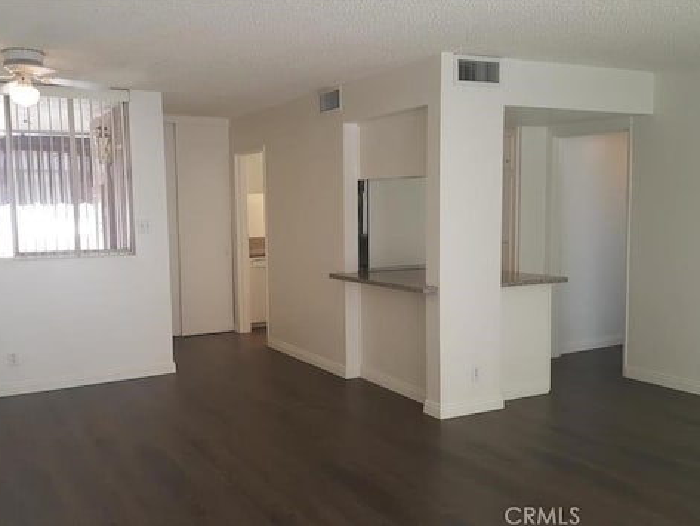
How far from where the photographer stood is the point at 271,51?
423 cm

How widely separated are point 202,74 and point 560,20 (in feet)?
8.46

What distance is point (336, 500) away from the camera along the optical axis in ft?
11.1

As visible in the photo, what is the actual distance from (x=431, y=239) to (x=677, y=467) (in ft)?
6.44

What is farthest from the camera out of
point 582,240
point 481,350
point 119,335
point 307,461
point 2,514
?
point 582,240

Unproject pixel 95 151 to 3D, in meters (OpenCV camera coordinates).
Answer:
(-2.11, -0.92, 5.48)

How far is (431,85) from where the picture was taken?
454 centimetres

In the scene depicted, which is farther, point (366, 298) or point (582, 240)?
point (582, 240)

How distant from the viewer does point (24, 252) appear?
5.26m

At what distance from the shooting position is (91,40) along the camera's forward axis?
386cm

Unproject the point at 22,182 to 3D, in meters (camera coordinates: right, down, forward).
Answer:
(-2.58, -0.63, 5.19)

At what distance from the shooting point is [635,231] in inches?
225

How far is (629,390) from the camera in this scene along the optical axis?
212 inches

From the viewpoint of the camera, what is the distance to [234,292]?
7.93 meters

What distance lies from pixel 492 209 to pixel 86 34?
283cm

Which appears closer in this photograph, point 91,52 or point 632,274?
point 91,52

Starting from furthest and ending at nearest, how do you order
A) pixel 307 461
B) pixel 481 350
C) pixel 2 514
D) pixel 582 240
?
pixel 582 240 > pixel 481 350 > pixel 307 461 > pixel 2 514

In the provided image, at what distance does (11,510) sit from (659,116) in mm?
5219

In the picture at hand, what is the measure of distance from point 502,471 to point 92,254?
3.67m

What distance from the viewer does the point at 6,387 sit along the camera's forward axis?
5.25 metres

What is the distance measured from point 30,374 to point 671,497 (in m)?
4.60

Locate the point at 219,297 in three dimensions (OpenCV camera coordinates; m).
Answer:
(-1.54, 0.40, 7.90)
